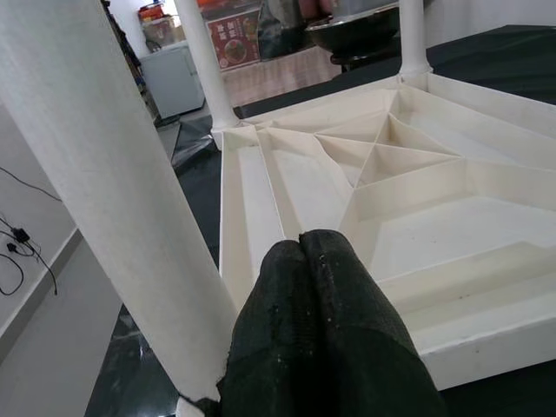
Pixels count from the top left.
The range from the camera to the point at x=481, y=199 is 28.6cm.
